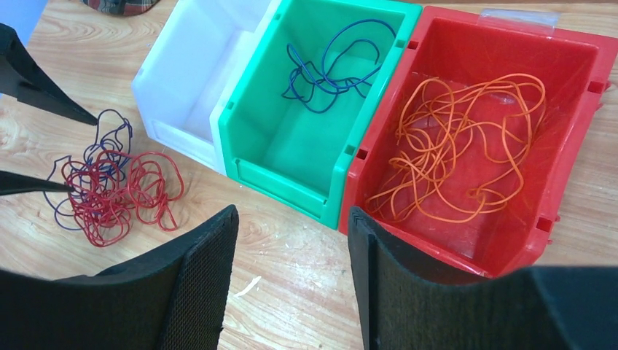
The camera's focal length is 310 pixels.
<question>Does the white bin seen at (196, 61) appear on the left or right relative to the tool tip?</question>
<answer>Left.</answer>
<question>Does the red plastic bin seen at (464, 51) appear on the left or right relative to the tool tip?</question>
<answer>Right.</answer>
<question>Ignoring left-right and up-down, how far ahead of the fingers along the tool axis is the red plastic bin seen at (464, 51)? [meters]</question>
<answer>0.147 meters.</answer>
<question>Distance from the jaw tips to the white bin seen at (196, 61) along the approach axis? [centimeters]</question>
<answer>24.8 centimeters.</answer>
